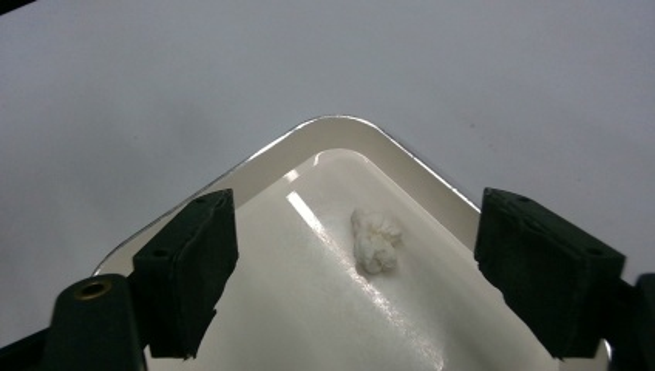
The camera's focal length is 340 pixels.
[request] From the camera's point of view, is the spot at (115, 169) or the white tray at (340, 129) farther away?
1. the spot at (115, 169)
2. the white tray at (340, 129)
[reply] 1.
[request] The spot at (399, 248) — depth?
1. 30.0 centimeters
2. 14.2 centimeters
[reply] 2.
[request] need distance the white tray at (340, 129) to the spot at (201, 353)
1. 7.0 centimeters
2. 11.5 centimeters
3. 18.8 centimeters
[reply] 2.
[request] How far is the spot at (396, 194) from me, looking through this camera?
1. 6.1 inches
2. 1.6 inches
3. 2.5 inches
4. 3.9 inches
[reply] 1.
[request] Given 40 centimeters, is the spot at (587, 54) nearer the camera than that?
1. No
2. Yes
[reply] 2.
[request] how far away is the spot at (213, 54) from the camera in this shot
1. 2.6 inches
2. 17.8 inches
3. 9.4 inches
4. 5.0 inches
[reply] 3.
